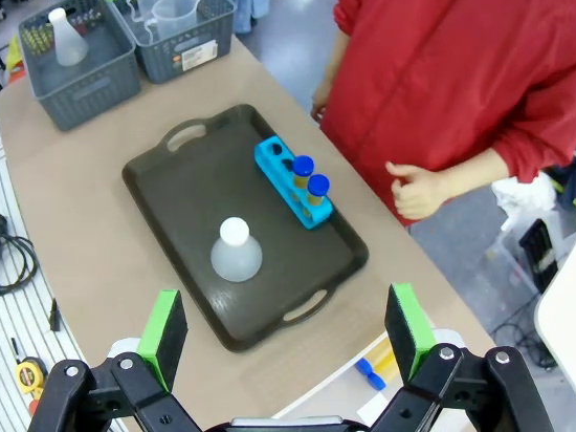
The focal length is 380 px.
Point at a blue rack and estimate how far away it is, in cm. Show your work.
Pixel: (273, 156)
Opposite edges: (262, 142), (323, 221)
Size in pixels = sqrt((323 - 262)^2 + (221 - 142)^2) = 100 px
Actual size: about 17.3 cm
Depth = focal length * actual size / size in pixels = 380 * 17.3 / 100 = 65.7 cm
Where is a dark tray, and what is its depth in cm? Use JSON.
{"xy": [185, 190], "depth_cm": 67.1}
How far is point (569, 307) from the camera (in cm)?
62.8
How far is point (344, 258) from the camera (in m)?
0.639
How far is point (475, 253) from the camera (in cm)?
163.8
